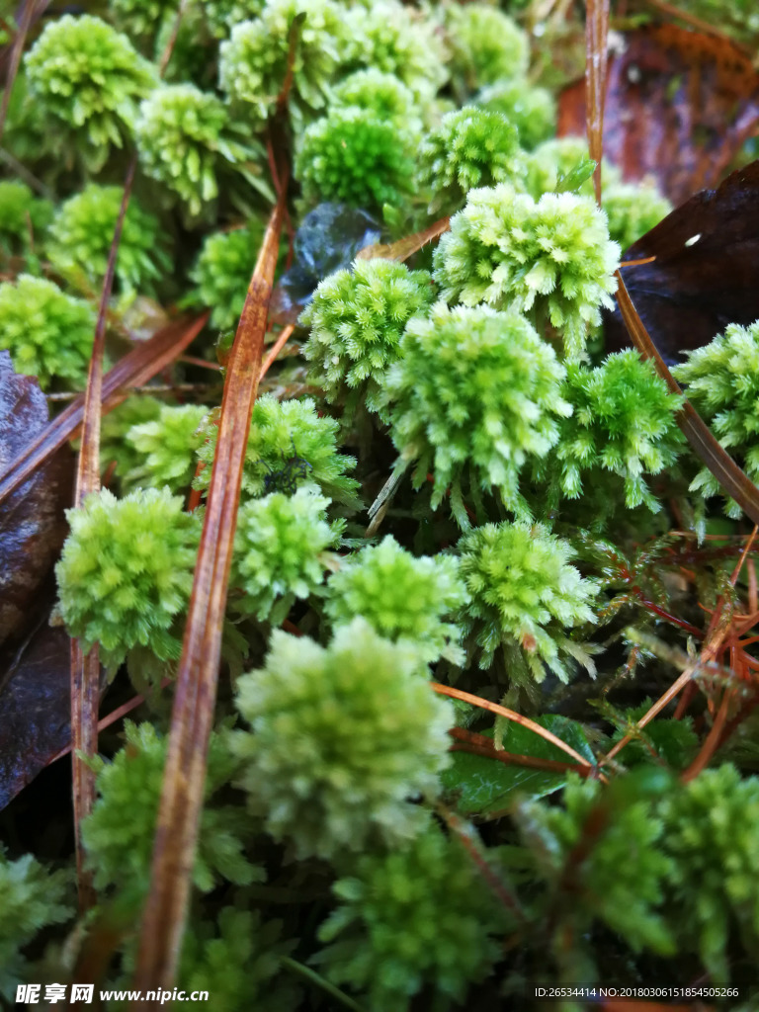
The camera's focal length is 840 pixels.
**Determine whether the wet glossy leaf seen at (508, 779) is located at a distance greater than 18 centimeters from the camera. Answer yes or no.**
No.

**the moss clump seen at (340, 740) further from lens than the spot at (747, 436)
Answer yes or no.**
No.

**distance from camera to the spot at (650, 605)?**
9.0 centimeters.

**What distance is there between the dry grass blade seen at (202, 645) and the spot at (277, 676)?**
0.9 centimeters.

